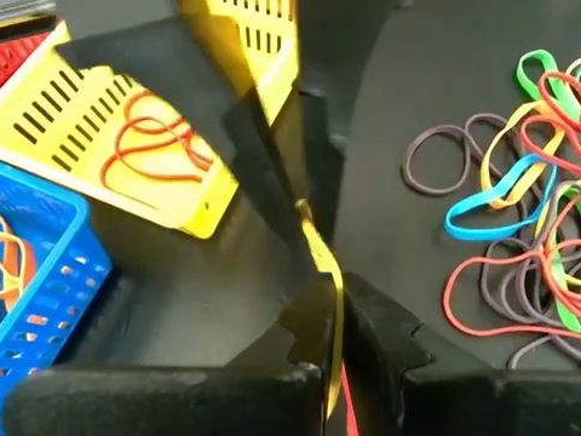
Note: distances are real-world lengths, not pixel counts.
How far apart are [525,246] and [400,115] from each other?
101 mm

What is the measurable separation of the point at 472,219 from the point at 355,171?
68 millimetres

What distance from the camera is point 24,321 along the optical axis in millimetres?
143

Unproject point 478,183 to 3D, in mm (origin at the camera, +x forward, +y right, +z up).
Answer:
(214, 104, 19)

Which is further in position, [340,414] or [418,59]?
[418,59]

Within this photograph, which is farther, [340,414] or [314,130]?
[340,414]

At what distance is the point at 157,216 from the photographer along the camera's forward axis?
151 mm

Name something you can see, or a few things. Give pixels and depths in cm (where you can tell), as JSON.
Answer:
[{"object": "yellow basket", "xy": [116, 145], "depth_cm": 22.6}, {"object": "purple band", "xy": [443, 160]}, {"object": "red strand", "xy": [349, 409]}]

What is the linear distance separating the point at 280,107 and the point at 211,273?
0.336 feet

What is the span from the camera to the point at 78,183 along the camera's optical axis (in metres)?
0.160

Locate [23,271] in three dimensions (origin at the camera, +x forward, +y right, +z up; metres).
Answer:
(0.183, -0.124, -0.025)

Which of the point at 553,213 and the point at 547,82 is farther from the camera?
the point at 547,82

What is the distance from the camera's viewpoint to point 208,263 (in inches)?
8.00

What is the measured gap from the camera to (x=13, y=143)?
7.37 inches

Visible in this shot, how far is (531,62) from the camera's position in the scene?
0.805 feet

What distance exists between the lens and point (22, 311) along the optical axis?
13.9cm

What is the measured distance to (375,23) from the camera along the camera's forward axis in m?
0.078

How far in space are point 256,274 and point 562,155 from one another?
0.183 metres
